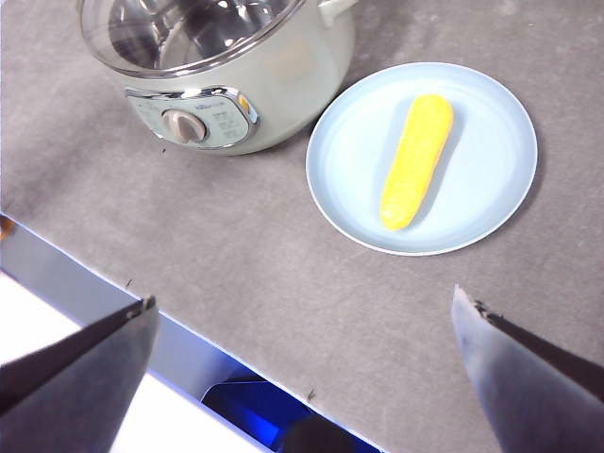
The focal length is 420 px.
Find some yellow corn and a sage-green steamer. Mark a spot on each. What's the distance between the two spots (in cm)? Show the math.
Yellow corn: at (416, 159), depth ≈ 36.3 cm
Sage-green steamer: at (284, 66), depth ≈ 36.1 cm
Gap in the image plane ≈ 13.7 cm
Depth gap = 36.3 − 36.1 = 0.2 cm
Total distance = √(gap in the image plane² + depth gap²) = √(13.7² + 0.2²) = 13.7 cm
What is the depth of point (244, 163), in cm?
45.6
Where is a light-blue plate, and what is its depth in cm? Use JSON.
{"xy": [339, 160], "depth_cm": 42.0}
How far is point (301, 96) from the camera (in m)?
0.40
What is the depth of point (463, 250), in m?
0.36
